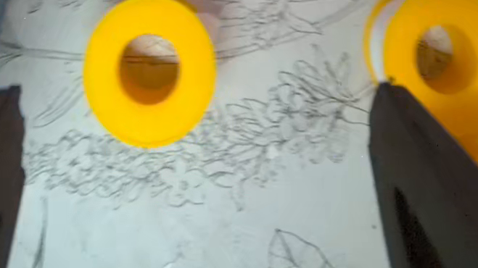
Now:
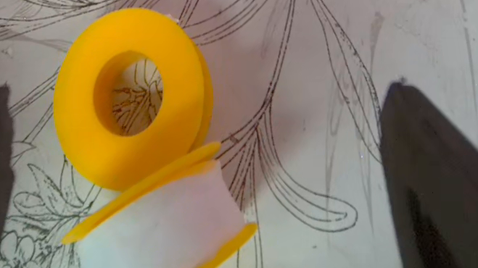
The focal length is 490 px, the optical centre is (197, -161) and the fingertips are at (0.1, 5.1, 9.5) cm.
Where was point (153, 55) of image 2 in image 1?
[477, 42]
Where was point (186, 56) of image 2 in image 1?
out of view
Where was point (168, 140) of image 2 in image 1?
[470, 113]
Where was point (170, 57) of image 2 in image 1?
out of view
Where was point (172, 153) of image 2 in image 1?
[469, 124]
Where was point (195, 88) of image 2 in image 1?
out of view
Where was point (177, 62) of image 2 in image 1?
out of view
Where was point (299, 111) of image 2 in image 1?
out of view
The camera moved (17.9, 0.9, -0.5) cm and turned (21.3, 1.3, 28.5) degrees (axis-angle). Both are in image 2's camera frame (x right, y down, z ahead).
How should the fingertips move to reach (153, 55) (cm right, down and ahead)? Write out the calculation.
Same point in image 1: (477, 42)
Lens distortion: small
Corrected for the turn = (477, 42) rotated by (-21.3, -1.3, -28.5) degrees = (636, 84)
Parallax in x = 636 - 153 = 483 px
Pixels from centre = 636 - 197 = 439 px
Depth = (focal length · move right - pixels from centre · move ahead) / parallax = (490 · 17.9 - 439 · (-0.5)) / 483 = (8771 - (-219.5)) / 483 = 8990.5 / 483 = 18.6 cm
Right of the camera ≈ -1.7 cm
Down from the camera ≈ 7.7 cm
Offset = (right, down, depth) - fingertips = (-1.7, 7.7, 18.6) - (0.1, 5.1, 9.5) = (-1.8, 2.6, 9.1) cm
Between the fingers? no
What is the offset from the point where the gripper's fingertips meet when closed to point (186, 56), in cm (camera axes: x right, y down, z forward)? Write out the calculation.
Same point in image 1: out of view, so can't triangulate
Depth by eye ≈ 18.7 cm
Right of the camera ≈ -0.4 cm
Down from the camera ≈ 7.7 cm
Offset = (right, down, depth) - fingertips = (-0.4, 7.7, 18.7) - (0.1, 5.1, 9.5) = (-0.5, 2.6, 9.2) cm
Between the fingers? no
